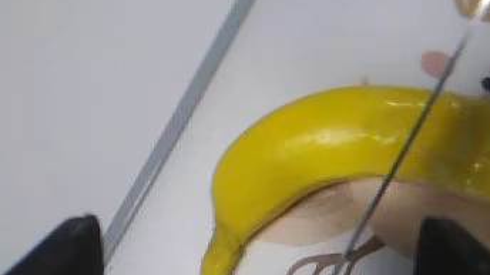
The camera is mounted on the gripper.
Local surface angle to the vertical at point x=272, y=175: 86°
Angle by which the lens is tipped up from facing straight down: 18°
